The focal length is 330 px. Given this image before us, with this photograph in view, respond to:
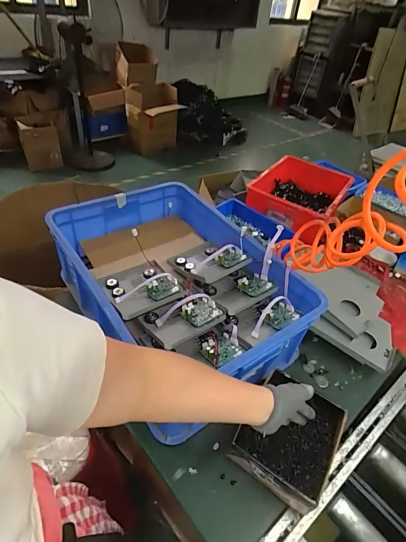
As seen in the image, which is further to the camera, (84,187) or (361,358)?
(84,187)

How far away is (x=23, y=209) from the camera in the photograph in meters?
1.357

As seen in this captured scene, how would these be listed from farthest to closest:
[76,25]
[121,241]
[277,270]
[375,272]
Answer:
[76,25]
[375,272]
[121,241]
[277,270]

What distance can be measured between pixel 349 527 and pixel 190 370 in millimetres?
478

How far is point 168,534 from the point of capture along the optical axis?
104.2 cm

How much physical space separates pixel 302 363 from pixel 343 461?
0.215 metres

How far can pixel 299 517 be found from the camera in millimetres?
572

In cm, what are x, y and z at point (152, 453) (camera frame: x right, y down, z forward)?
(-9.6, 34.5, 61.8)

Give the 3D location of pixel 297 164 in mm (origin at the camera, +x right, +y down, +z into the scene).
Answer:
(390, -441, 1349)

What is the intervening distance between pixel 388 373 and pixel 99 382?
78.0cm

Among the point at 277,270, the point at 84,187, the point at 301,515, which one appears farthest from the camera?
the point at 84,187

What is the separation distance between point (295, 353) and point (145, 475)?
0.765 m

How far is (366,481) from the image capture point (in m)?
1.160

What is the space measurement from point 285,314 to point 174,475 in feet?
1.251

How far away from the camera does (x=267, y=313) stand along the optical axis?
2.269ft

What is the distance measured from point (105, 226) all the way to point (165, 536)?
0.989 metres

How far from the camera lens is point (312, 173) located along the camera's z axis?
4.487ft

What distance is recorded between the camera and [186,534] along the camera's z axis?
40.65 inches

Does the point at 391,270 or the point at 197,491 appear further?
the point at 391,270

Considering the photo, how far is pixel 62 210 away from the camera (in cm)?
82.2

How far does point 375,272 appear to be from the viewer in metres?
1.078

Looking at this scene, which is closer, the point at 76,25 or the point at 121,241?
the point at 121,241

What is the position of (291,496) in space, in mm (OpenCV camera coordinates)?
(155, 395, 571)
